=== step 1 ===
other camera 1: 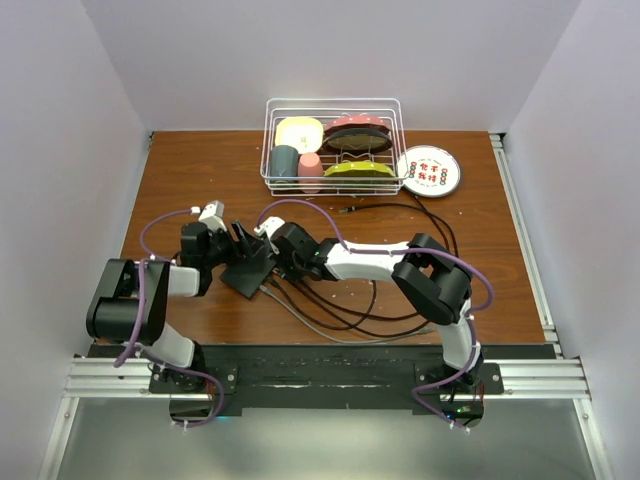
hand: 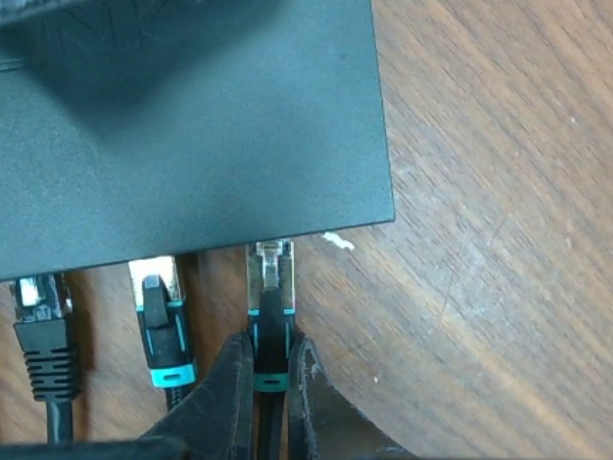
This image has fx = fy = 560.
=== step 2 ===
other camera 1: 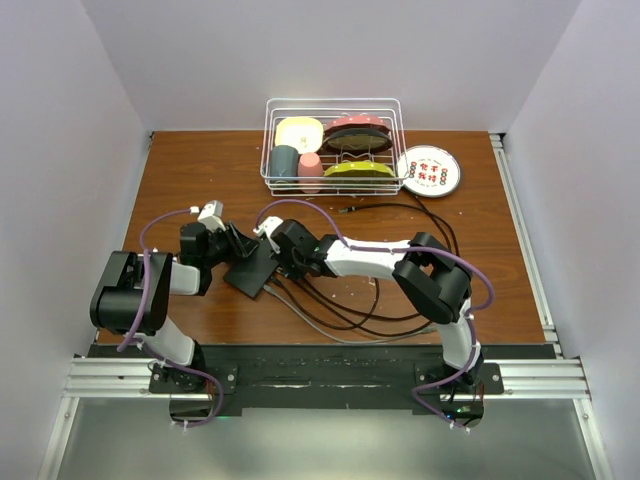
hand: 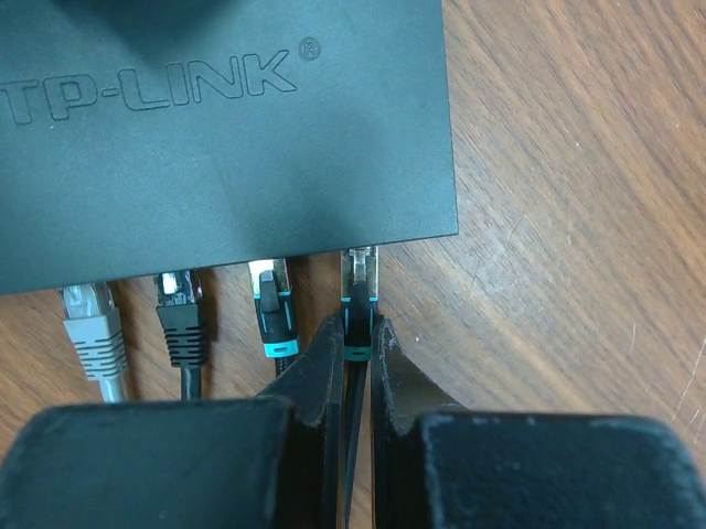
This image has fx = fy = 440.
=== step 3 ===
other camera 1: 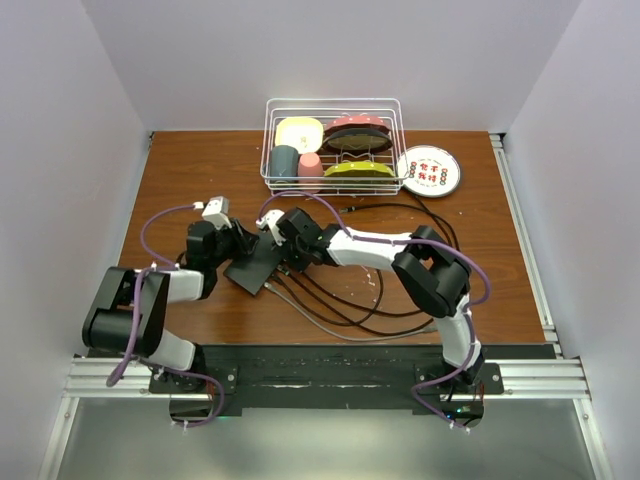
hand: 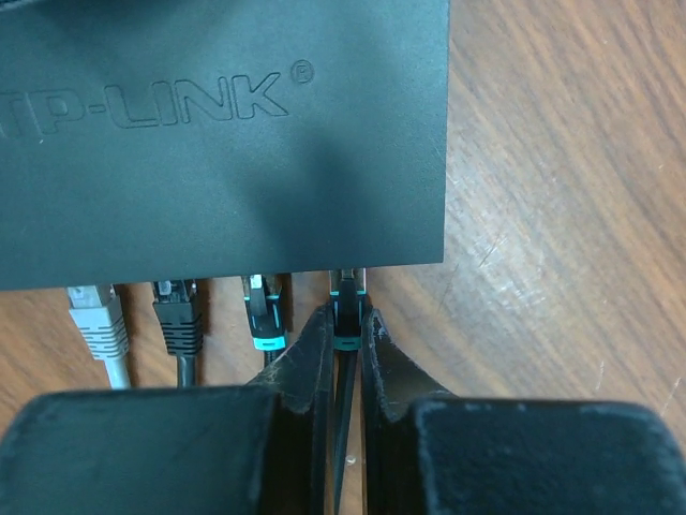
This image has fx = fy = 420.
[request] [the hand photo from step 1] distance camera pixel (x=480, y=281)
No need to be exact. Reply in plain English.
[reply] Pixel (x=480, y=281) sits about 6 inches away.
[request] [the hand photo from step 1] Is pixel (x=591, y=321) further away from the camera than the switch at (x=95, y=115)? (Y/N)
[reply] Y
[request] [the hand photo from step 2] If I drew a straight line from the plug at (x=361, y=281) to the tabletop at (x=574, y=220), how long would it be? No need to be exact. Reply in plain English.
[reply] 3 inches or so.
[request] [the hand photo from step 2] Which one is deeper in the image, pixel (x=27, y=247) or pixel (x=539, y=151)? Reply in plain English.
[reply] My answer is pixel (x=539, y=151).
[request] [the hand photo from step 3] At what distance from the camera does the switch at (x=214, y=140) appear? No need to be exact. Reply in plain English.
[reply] Maybe 5 inches.
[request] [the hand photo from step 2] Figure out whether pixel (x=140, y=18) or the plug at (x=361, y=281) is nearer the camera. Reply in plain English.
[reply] Pixel (x=140, y=18) is closer.
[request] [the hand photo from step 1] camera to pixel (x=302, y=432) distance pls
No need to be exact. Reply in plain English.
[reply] 3 inches from the camera.
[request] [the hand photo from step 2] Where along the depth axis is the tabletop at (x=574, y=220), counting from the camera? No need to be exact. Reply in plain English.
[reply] Estimated at 6 inches.
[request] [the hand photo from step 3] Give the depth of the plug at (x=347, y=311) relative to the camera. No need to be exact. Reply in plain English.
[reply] It's about 5 inches away.
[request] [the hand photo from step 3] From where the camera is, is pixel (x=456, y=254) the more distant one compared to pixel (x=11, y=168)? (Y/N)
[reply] Y
